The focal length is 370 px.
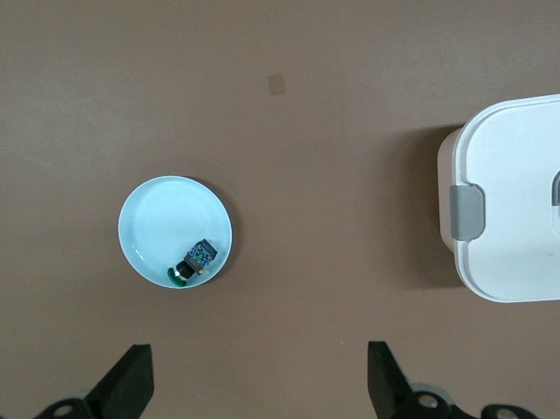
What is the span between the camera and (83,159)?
59.2 cm

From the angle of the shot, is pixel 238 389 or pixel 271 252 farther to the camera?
pixel 238 389

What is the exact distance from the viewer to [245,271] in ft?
1.977

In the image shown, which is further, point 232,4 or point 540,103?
point 232,4

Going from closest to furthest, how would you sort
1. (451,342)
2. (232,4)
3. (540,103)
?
(540,103) → (232,4) → (451,342)

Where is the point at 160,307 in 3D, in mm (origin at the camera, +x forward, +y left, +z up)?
(625, 204, -168)

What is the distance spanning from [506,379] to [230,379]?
47.0 cm

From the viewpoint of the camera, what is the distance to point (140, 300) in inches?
24.63

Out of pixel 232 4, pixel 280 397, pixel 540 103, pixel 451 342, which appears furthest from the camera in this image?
pixel 280 397

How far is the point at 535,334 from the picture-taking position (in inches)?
23.02

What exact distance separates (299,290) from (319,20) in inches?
16.40

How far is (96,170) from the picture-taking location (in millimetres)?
593

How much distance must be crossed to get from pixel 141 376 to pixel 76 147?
55.1cm

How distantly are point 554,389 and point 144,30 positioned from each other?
2.877 feet

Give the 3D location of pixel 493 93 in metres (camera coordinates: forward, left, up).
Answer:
(0.529, -0.314, 0.170)

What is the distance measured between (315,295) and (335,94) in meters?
0.319

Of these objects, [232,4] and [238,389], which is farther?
[238,389]

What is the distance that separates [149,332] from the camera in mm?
634

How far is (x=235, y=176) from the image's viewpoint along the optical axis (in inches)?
22.74

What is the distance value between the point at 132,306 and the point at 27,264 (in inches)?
7.67

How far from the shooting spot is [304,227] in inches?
22.95

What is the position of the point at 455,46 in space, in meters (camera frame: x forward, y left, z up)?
(0.523, -0.255, 0.236)

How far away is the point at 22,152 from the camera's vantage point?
59.7 centimetres
